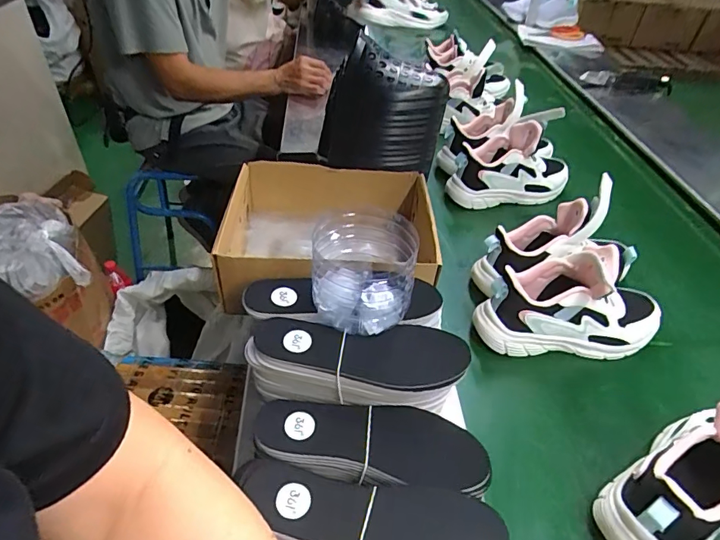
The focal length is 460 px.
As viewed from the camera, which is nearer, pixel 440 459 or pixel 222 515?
pixel 222 515

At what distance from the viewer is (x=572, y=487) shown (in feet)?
1.608

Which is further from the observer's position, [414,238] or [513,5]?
[513,5]

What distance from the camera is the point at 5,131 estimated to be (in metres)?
1.520

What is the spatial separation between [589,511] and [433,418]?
7.35 inches

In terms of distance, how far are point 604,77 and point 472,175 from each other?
29.63 inches

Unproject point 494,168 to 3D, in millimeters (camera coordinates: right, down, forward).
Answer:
(236, -179, 818)

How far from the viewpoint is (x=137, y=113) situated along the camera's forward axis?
3.816 ft

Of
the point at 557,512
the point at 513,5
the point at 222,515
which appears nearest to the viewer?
the point at 222,515

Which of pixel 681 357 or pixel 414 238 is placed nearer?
pixel 414 238

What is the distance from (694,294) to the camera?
0.738 meters

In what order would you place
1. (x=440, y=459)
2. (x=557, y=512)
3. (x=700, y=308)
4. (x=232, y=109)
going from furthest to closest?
(x=232, y=109) > (x=700, y=308) > (x=557, y=512) > (x=440, y=459)

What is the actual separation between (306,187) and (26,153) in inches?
54.58

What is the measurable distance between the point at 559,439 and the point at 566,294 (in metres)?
0.170

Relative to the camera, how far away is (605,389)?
1.918ft

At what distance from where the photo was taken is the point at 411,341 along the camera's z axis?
1.578 ft

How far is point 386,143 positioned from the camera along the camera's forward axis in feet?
2.345

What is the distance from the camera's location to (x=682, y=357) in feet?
2.027

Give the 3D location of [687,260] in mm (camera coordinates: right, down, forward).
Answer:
(565, -16, 802)

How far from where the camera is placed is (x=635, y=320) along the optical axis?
604 mm

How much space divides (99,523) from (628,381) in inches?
23.32

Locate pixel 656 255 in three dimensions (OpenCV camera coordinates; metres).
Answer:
(0.503, -0.025, 0.788)

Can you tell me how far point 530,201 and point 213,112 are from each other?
0.836 m
